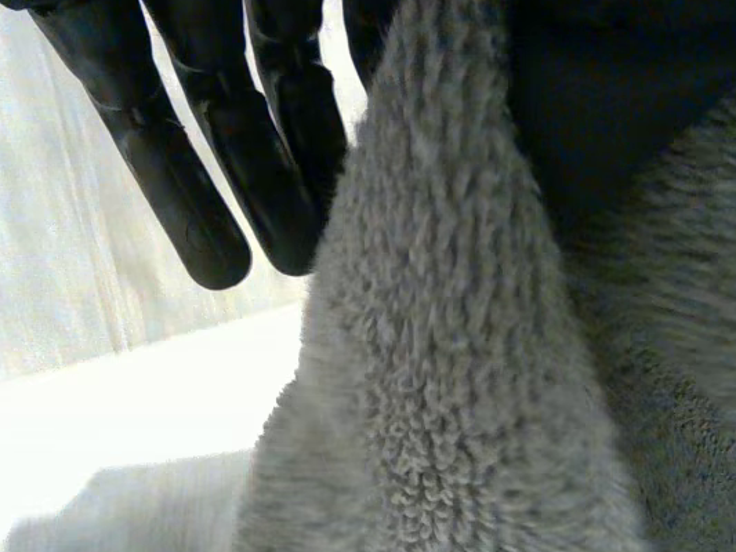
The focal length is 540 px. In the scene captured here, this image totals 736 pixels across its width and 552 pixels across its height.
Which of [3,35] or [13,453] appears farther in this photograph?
[3,35]

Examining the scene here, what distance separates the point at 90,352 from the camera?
2.049ft

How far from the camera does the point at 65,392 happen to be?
1.807 feet

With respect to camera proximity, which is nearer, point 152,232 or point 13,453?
point 13,453

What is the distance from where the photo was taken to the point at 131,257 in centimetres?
63.9

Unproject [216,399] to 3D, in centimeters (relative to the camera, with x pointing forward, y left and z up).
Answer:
(46.2, 13.0, -10.6)

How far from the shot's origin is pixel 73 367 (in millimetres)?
616

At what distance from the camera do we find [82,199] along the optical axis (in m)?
0.606

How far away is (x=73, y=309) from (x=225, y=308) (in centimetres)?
17.7

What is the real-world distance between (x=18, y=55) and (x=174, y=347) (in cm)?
35.9

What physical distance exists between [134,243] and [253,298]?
16.5 centimetres

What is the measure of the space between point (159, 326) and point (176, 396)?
203mm

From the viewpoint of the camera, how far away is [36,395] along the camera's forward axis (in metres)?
0.556

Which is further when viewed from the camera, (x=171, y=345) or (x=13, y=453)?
(x=171, y=345)

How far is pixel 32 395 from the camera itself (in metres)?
0.558

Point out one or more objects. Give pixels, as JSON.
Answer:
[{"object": "grey towel", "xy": [475, 427]}]

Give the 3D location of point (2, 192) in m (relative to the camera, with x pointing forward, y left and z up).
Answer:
(0.565, 0.385, 0.088)

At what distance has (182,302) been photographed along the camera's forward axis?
676 millimetres
